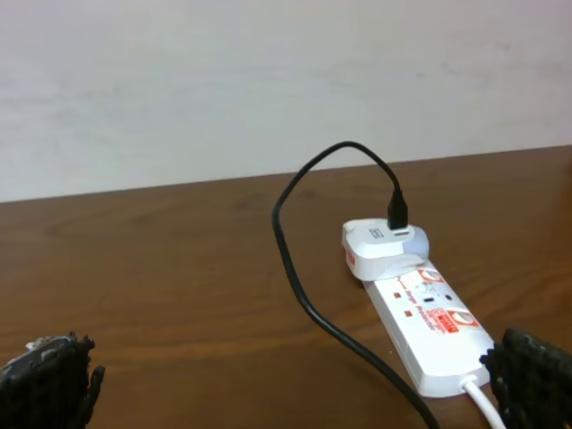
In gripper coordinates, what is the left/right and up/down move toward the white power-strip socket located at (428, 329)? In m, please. Move the gripper 0.109 meters to the right and 0.127 meters down.
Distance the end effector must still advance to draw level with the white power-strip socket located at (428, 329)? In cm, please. Looks like 17.3 centimeters.
